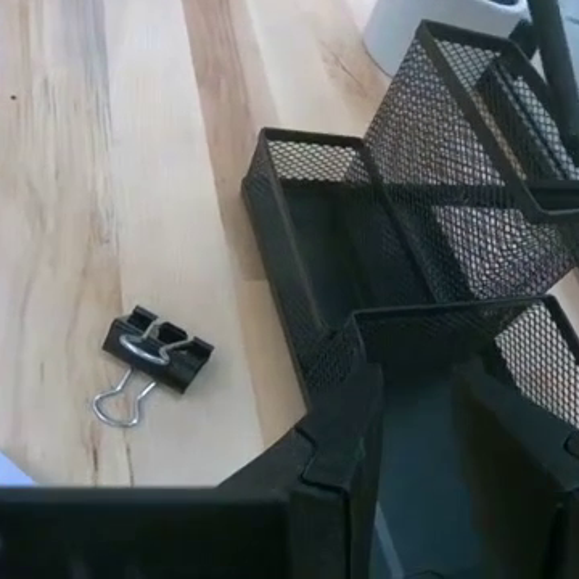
**Question:** If the robot picked up the organizer at 433,209, which horizontal direction would it need to carry it to reach the black clip at 150,362?
**Answer:** left

**Question:** The black clip at 150,362 remains still. In the picture, must the organizer at 433,209 travel down or up to get to it?
**Answer:** down

